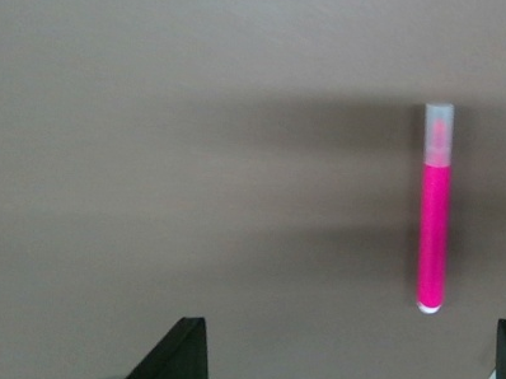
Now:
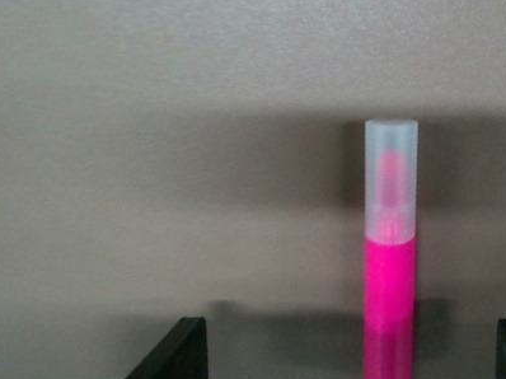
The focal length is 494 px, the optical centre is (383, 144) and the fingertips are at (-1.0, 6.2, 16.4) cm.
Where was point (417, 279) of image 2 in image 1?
[451, 187]
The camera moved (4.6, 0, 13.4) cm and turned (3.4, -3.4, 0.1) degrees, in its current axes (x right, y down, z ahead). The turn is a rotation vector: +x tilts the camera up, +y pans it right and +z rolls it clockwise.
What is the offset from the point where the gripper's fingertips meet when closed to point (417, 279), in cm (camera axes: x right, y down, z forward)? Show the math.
Same point in image 1: (451, 187)
Lens distortion: small
Corrected for the turn = (451, 187) rotated by (-3.4, 3.4, -0.1) degrees = (482, 217)
Disparity in x = 482 − 417 = 65 px
Pixels from centre = 482 − 383 = 99 px
Depth = (focal length × move right − pixels from centre × move ahead) ÷ disparity = (494 × 4.6 − 99 × 13.4) ÷ 65 = (2272.4 − 1326.6) ÷ 65 = 945.8 ÷ 65 = 14.6 cm
Right of the camera = (x − centre x) × depth ÷ focal length = (417 − 383) × 14.6 ÷ 494 = 1.0 cm
Down from the camera = (y − centre y) × depth ÷ focal length = (279 − 144) × 14.6 ÷ 494 = 4.0 cm
From the fingertips = (right, down, depth) − fingertips = (1.0, 4.0, 14.6) − (-1.0, 6.2, 16.4) = (2.0, -2.2, -1.8) cm
Is that point where the fingertips would close? no
